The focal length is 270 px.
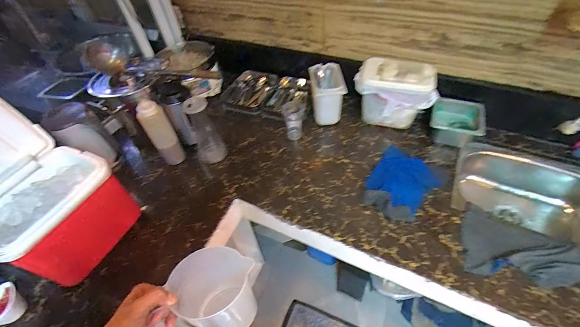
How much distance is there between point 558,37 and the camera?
0.808 m

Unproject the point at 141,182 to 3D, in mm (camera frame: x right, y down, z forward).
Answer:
(-545, 70, 1003)

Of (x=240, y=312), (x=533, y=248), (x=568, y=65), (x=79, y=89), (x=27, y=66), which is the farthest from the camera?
(x=27, y=66)

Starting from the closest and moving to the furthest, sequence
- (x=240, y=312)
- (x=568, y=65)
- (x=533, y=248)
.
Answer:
(x=240, y=312) → (x=533, y=248) → (x=568, y=65)

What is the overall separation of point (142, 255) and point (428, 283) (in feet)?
2.735

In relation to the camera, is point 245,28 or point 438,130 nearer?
point 438,130

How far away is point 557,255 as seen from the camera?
73.1cm

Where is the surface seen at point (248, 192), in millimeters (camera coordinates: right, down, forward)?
(-143, 99, 943)

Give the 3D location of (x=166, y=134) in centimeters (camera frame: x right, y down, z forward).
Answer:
(-42.4, -10.1, 93.9)

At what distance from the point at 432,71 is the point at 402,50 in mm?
131

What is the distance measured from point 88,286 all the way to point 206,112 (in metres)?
0.805

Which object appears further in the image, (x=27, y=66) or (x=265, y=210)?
(x=27, y=66)

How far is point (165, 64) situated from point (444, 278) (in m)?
1.223

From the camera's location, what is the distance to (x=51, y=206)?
666 millimetres

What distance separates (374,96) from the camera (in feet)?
3.220

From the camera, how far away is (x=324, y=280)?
142.8 centimetres

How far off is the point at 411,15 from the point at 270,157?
2.261 ft

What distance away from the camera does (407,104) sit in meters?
0.978

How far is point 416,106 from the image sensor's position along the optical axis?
0.998 meters

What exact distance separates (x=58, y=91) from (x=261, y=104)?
788 millimetres

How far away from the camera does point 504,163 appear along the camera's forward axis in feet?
3.245

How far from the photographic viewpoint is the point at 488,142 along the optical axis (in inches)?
38.46

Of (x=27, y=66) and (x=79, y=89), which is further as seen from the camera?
(x=27, y=66)
